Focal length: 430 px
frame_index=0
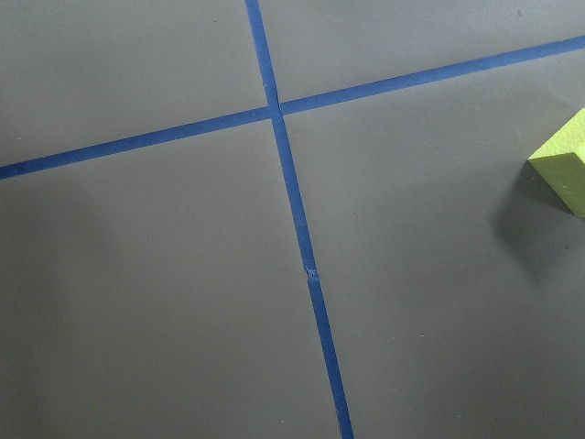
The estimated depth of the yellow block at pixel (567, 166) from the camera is 299 mm.
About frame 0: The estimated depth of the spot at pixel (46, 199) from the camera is 342 mm.
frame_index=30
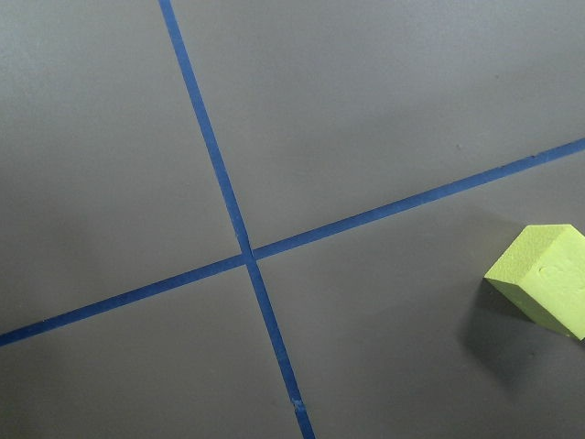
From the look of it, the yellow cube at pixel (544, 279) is 310 mm from the camera.
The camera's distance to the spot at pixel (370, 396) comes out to 366 mm.
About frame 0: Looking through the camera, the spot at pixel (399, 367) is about 348 mm away.
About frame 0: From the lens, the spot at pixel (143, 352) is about 347 mm away.
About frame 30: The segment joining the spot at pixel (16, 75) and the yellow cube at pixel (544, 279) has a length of 471 mm.
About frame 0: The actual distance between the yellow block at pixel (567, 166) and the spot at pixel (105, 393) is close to 395 mm.
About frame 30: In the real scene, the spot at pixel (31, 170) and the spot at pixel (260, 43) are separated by 232 mm, point to point.
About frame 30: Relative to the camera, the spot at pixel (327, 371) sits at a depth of 367 mm.
